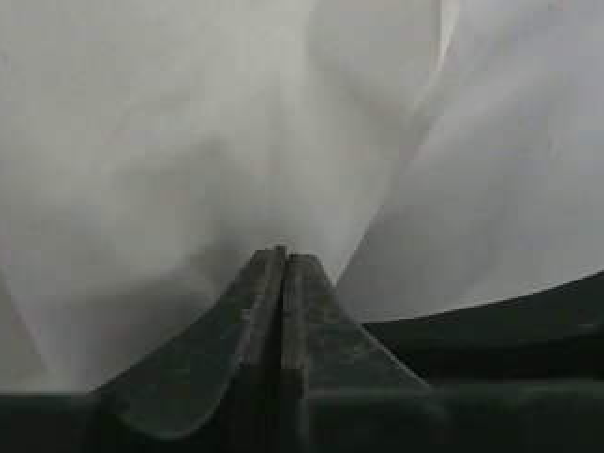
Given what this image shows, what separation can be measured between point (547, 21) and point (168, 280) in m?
0.144

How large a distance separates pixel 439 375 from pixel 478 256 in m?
0.097

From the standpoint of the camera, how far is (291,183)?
0.585 ft

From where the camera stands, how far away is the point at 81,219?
0.478 feet

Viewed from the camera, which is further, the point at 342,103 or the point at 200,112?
the point at 342,103

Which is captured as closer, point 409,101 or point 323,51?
point 323,51

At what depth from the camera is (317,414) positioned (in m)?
0.034

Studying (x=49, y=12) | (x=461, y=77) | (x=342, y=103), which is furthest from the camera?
(x=461, y=77)

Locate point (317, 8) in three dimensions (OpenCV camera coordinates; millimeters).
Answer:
(4, -51, 167)

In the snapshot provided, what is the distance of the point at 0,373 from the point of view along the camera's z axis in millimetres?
149

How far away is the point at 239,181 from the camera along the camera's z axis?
0.550 ft

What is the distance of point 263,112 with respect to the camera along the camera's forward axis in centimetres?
16.6

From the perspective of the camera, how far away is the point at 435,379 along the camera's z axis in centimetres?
15.2

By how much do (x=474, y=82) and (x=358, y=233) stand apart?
0.188ft

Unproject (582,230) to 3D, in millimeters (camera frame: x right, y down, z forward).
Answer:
(109, 1, 281)

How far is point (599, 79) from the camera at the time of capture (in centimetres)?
25.3

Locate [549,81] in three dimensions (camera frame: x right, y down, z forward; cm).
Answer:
(8.1, -4.8, 23.5)

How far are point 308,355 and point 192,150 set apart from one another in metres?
0.077

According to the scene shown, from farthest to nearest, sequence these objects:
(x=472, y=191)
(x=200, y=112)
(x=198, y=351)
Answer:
(x=472, y=191)
(x=200, y=112)
(x=198, y=351)

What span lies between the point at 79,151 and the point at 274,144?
4.7 cm

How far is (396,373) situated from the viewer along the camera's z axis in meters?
0.085

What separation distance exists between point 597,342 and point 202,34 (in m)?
0.100

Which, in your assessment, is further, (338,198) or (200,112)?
(338,198)
